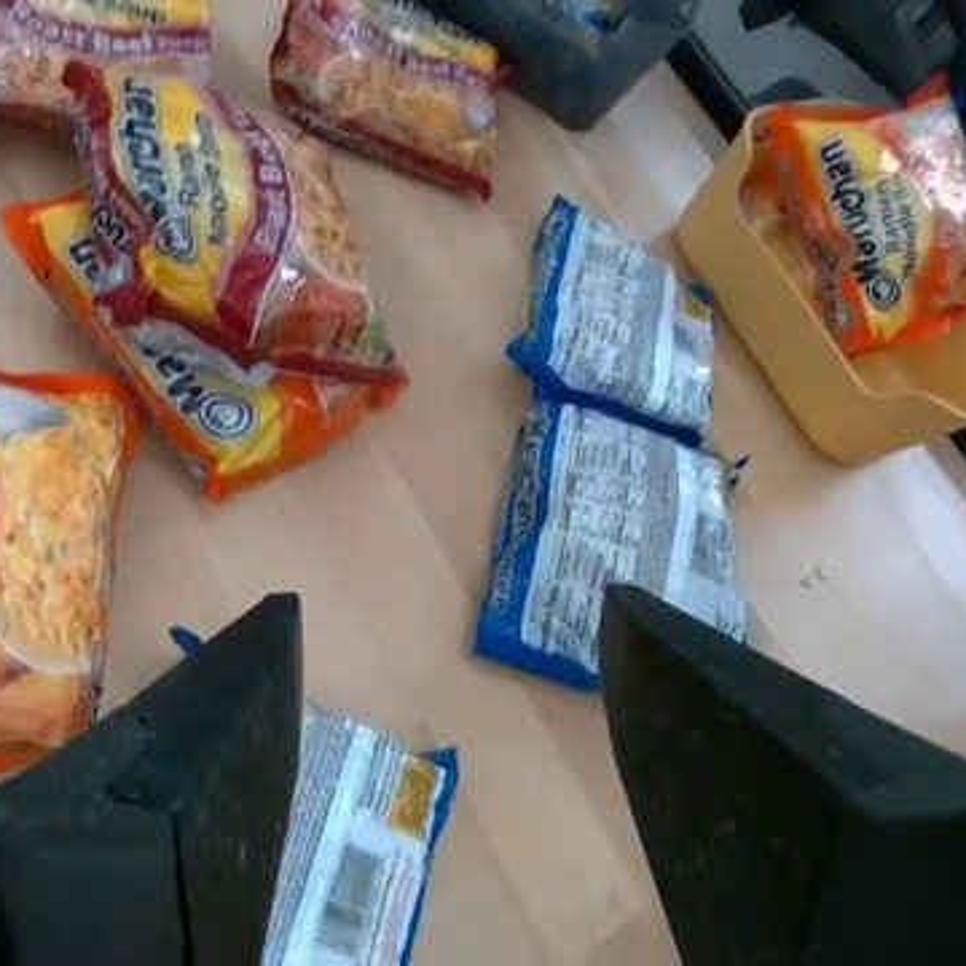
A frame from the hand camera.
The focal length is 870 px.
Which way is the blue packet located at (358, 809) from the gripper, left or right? left
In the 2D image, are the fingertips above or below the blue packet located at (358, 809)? above
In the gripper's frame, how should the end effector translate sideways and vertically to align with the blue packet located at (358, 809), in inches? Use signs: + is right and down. (-0.5, 5.4)
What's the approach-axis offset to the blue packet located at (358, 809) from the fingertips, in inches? 4.9
